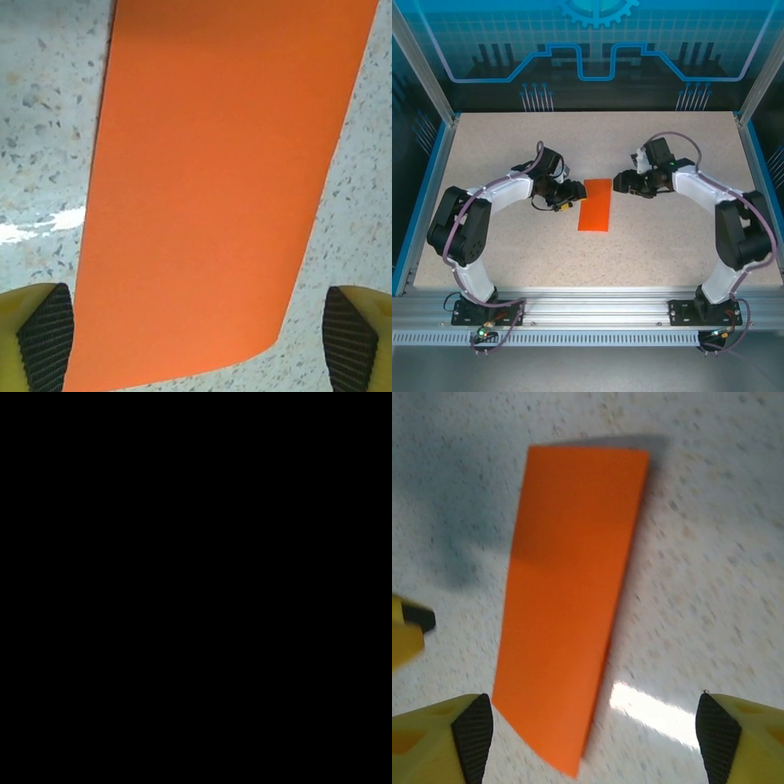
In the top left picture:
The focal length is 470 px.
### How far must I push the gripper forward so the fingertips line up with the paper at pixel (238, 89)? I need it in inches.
3 inches

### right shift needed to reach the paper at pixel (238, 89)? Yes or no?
yes

